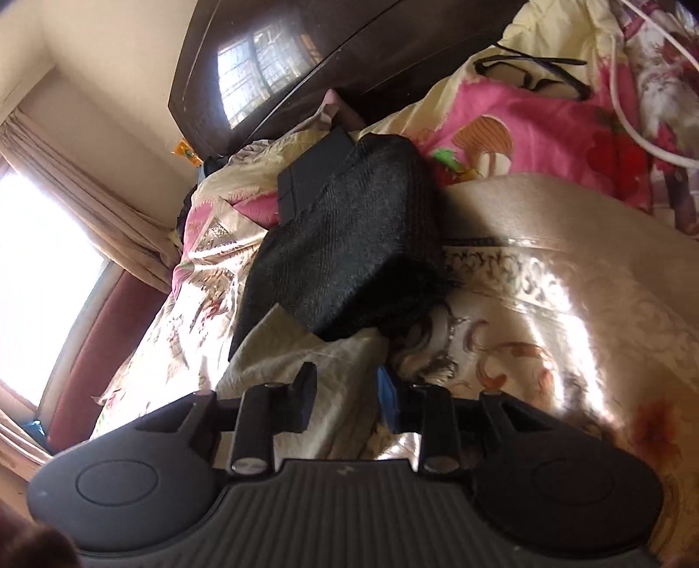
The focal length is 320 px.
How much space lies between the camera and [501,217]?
161mm

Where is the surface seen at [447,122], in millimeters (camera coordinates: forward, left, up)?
(279, -102, 169)

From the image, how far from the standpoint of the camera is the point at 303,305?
0.867 ft

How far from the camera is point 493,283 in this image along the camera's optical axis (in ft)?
0.511

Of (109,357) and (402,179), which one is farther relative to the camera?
(109,357)

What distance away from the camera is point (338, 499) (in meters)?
0.046

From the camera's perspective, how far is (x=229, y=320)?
485mm

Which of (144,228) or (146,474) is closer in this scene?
(146,474)

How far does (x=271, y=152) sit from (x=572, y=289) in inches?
26.86

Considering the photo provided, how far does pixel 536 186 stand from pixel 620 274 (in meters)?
0.070

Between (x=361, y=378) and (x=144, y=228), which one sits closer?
(x=361, y=378)

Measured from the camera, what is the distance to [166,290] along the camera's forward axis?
1958 mm

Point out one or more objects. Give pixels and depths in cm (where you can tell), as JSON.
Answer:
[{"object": "leg cuffs", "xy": [288, 354]}, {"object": "folded black garment", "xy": [350, 258]}, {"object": "dark flat case", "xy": [313, 171], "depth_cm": 50.3}, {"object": "white cable", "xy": [638, 139]}, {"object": "dark headboard", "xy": [350, 57], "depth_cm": 50.7}]

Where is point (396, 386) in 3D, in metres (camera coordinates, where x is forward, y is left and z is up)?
(0.098, -0.016, -0.029)

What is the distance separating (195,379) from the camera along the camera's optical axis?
488 millimetres

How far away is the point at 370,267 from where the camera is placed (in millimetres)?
187

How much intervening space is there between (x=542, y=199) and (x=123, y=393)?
119.4 centimetres

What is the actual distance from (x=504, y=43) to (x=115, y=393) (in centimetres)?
152.5
